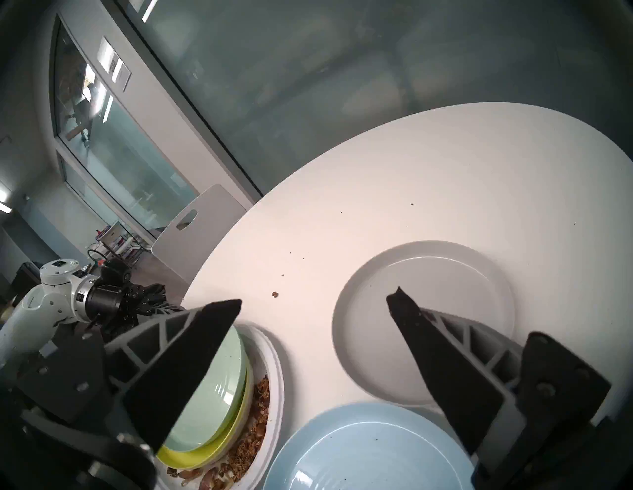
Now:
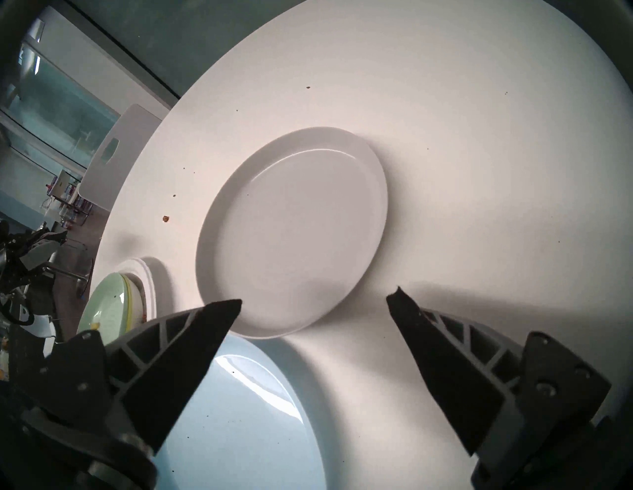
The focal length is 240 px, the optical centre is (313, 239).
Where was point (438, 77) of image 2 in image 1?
[524, 208]
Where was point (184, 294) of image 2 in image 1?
[307, 367]
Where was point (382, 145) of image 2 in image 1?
[491, 259]
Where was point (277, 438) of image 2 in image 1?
out of view
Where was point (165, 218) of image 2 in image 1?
[275, 294]
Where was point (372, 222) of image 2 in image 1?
[495, 318]
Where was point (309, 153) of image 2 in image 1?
[428, 259]
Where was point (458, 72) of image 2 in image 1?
[538, 205]
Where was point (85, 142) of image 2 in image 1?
[145, 201]
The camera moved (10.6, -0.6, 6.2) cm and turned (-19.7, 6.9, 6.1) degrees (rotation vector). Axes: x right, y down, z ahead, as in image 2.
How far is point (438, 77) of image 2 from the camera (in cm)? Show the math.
Same point in image 1: (524, 208)
Lens distortion: too large to triangulate
Estimated depth ≈ 19.6 cm
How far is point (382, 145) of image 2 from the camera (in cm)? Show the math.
Same point in image 1: (491, 259)
Lens distortion: too large to triangulate
Estimated depth ≈ 19.6 cm
